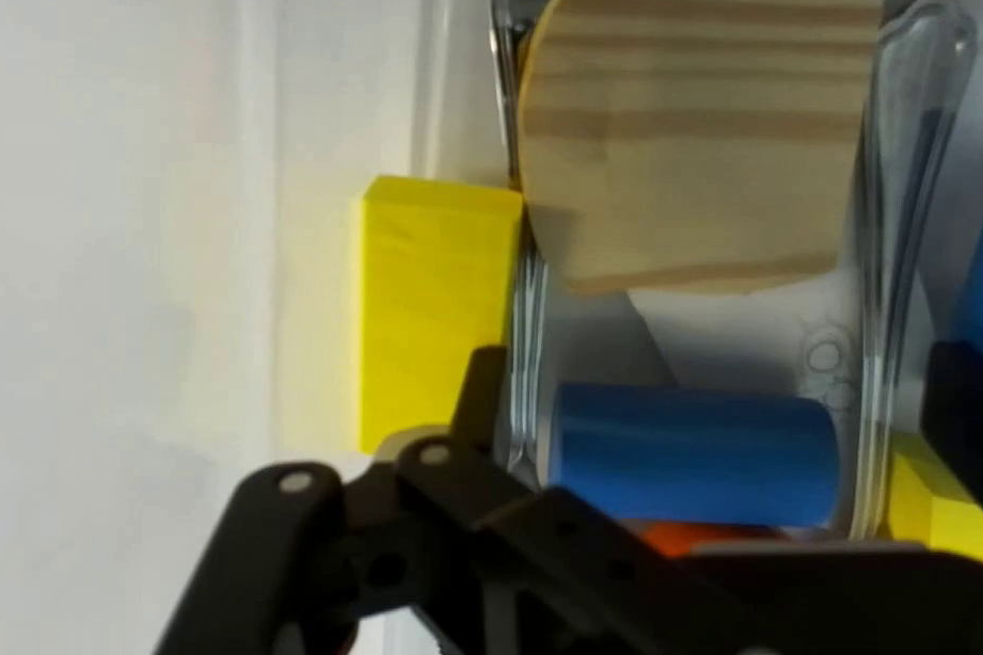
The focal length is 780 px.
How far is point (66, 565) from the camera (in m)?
0.20
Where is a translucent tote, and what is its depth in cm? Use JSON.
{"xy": [155, 207], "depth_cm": 16.8}
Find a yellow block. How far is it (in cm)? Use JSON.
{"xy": [437, 304], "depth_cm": 15.5}
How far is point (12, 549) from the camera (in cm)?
19.6
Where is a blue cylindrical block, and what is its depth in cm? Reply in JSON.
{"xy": [693, 451], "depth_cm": 16.6}
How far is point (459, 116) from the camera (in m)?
0.17
